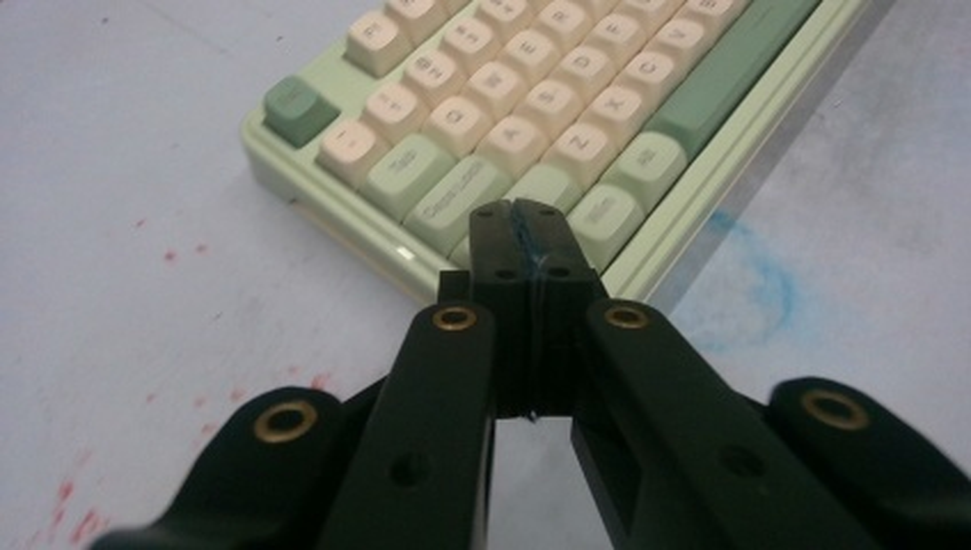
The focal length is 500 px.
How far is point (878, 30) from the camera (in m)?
0.19
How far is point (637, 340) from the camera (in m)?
0.07
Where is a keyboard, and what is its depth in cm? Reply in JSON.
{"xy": [598, 108], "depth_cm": 15.4}
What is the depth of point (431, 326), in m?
0.08
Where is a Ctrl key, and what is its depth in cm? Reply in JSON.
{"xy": [298, 108], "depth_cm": 15.9}
